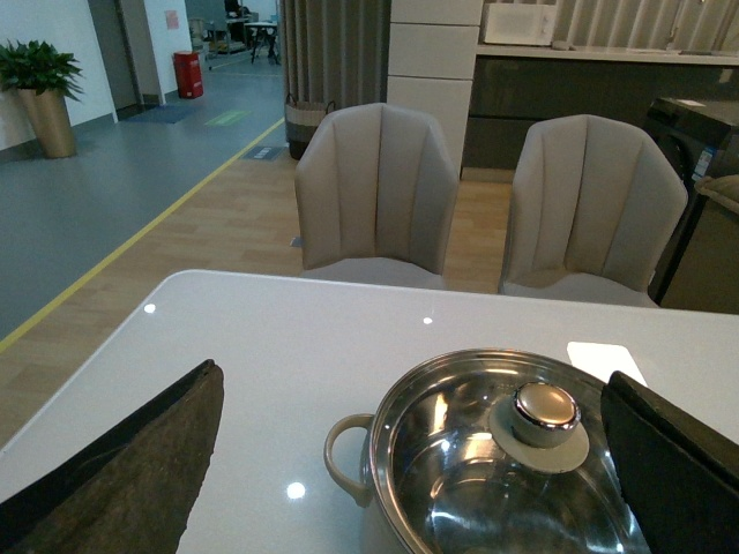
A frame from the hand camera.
Query: If we only count the gripper's forward direction, how far is the lid knob at 545,420 from the fingertips?
Result: Roughly 5.7 inches.
Query: Is the lid knob at 545,420 on the left or right of the gripper as seen in the photo?
Result: Right for the lid knob at 545,420.
Query: How far is the lid knob at 545,420 from the tool's pointing line, up or down, in the wrist camera image?
Result: Looks like 6.5 inches down.
